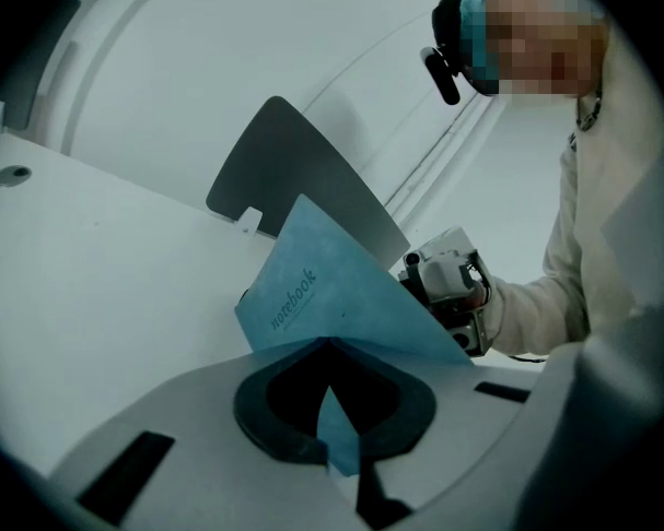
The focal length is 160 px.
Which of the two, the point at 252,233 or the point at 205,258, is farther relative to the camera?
the point at 252,233

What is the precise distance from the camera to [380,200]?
0.674m

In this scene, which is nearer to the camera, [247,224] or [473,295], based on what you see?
[473,295]

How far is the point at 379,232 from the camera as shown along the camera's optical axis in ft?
1.931

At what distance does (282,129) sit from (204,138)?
190mm

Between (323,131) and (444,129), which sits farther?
(444,129)

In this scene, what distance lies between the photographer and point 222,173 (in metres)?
0.234

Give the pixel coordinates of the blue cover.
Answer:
(327, 296)

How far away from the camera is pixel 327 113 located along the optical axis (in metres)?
0.336

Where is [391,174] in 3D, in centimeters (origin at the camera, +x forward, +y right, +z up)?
(60.0, 24.2, 37.2)

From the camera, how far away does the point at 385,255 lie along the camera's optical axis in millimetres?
737

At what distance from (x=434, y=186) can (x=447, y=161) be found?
17.8cm

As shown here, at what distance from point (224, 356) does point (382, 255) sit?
0.687m

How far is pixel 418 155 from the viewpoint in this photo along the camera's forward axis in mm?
599

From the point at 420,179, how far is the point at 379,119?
32.7 cm

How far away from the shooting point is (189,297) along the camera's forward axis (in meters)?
0.147

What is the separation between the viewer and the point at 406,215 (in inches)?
25.66

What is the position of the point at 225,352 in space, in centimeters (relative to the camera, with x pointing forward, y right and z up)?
(13.6, -10.4, -8.7)
